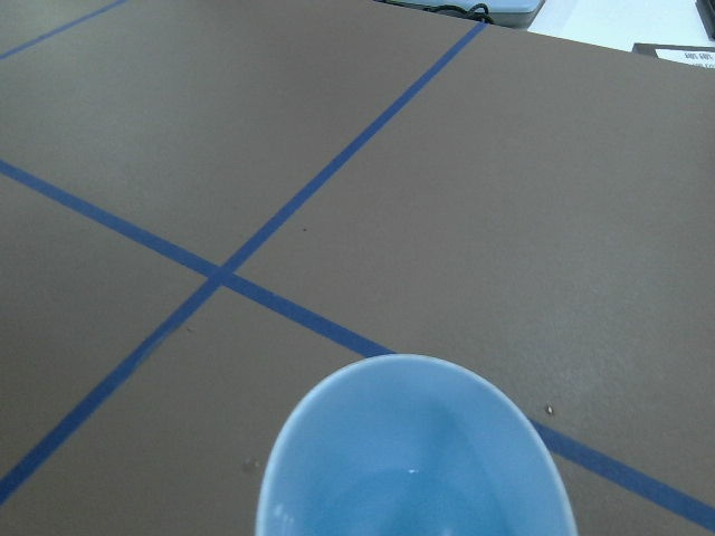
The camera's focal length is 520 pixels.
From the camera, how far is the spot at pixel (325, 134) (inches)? About 15.8 in.
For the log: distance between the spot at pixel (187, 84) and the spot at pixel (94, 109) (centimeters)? About 8.2 cm.
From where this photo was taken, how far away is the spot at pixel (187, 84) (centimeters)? About 46.5 cm.
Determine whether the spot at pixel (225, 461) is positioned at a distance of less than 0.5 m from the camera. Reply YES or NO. YES.
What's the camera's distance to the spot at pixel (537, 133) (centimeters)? About 39.2 cm.
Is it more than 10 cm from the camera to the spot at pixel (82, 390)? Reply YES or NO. YES.
